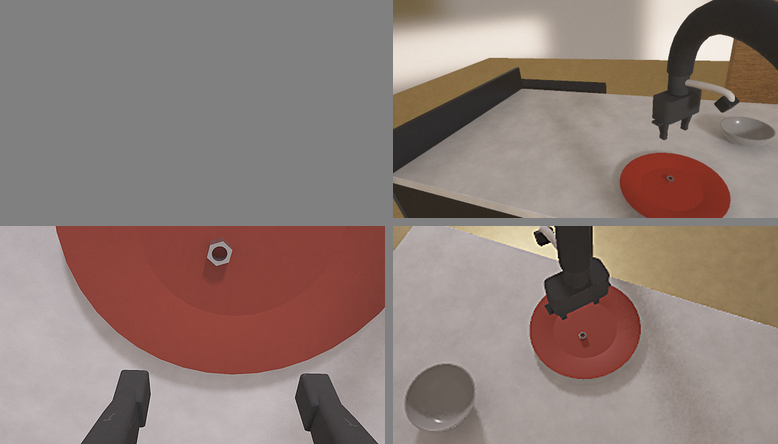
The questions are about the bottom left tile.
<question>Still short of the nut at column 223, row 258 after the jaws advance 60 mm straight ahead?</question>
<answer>Yep</answer>
